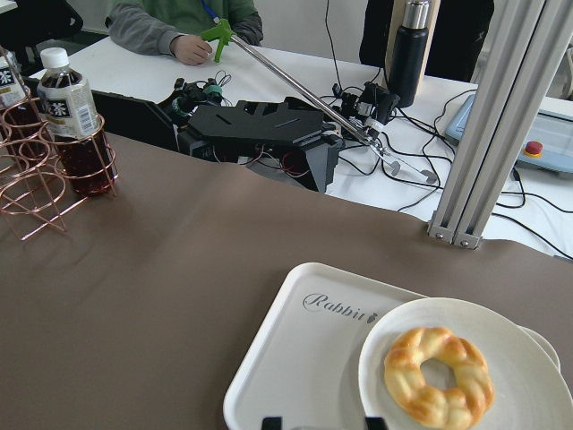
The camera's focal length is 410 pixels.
1. How far back from the lens is the spot at (38, 315)?
~0.489 meters.
2. closer one? the spot at (289, 251) / the spot at (226, 152)
The spot at (289, 251).
3. The spot at (91, 165) — depth?
~0.603 meters.
4. Camera distance of the spot at (354, 222)?
~0.593 meters.
5. Checking: how far is the spot at (195, 209) from my camera right now?
~0.618 meters.
6. Would you say the spot at (103, 292) lies more than 1 meter from where the camera is? (Y/N)
N.
7. dist the spot at (354, 222) to the spot at (38, 315)?
~0.420 meters.
